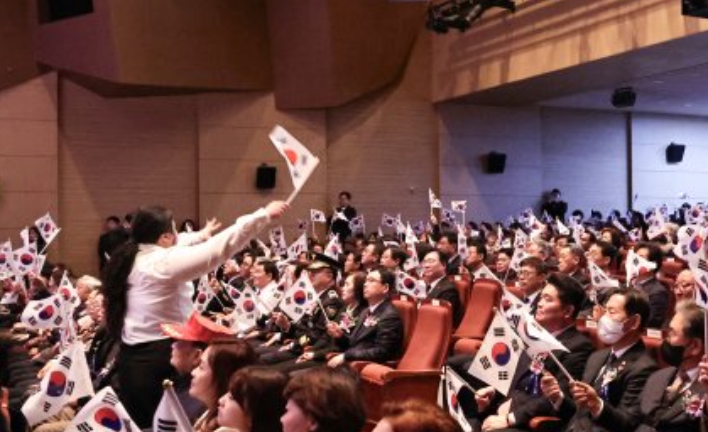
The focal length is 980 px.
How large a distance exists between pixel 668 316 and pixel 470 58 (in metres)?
9.94

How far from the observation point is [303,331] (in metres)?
8.29

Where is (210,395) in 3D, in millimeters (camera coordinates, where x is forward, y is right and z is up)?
(3910, -568, -716)

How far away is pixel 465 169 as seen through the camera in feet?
58.0

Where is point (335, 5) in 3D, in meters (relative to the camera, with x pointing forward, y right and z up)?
(15.19, -0.27, 3.20)

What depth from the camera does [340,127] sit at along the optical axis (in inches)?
671

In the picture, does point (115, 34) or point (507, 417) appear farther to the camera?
point (115, 34)

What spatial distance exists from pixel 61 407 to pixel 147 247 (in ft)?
2.98

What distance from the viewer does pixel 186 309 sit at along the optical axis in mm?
4792

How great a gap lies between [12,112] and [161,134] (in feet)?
7.42

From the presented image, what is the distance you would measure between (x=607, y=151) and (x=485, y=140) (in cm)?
332

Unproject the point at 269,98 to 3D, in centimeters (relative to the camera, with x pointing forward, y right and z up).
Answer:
(1660, -139, 195)

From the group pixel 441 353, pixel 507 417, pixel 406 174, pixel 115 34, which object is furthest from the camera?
pixel 406 174

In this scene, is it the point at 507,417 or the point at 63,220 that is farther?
the point at 63,220

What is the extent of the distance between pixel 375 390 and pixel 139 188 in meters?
10.9

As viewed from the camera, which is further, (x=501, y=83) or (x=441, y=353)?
(x=501, y=83)

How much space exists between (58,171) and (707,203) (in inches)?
527

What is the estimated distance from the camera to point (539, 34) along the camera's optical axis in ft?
45.7

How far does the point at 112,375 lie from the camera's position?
17.3ft

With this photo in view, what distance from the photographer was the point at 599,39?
498 inches

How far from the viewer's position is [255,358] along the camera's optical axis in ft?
13.0

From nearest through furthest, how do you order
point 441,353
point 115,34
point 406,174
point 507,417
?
point 507,417, point 441,353, point 115,34, point 406,174

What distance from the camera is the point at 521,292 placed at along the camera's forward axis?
22.3 feet
